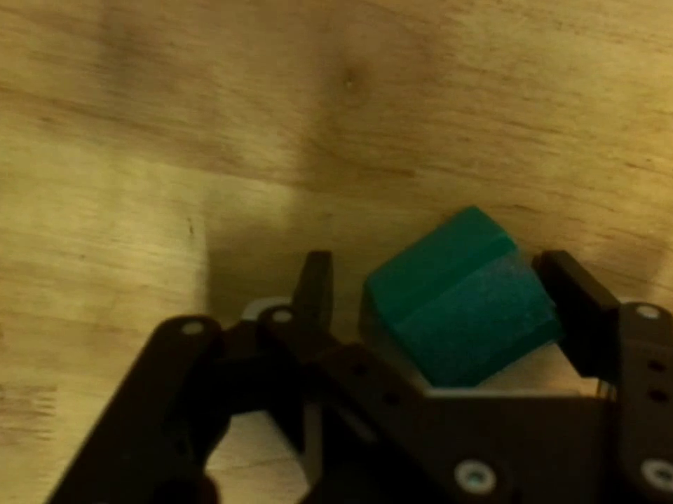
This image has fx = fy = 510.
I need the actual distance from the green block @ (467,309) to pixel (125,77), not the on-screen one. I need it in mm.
115

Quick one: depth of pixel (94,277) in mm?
163

